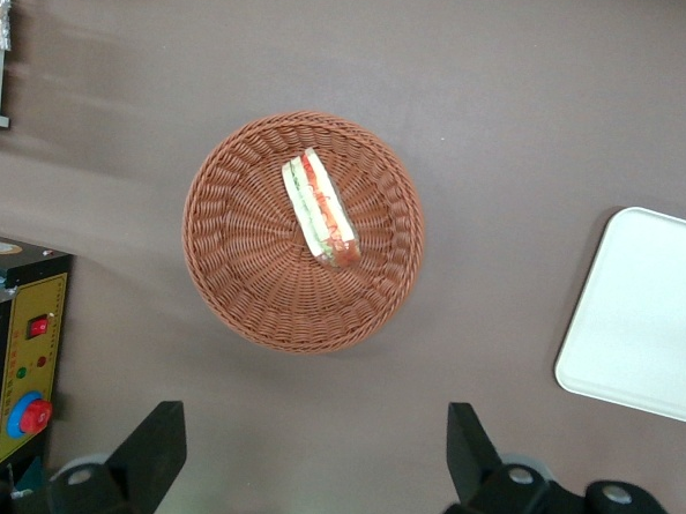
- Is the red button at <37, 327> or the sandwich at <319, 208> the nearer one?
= sandwich
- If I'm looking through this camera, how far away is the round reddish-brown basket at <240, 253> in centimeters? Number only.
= 59.3
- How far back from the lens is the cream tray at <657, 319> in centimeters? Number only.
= 60.1
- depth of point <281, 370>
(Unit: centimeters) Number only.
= 62.8
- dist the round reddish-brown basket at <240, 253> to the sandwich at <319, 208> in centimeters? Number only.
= 15.7
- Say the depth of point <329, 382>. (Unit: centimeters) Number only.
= 62.9
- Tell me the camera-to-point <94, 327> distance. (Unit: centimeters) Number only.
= 62.6
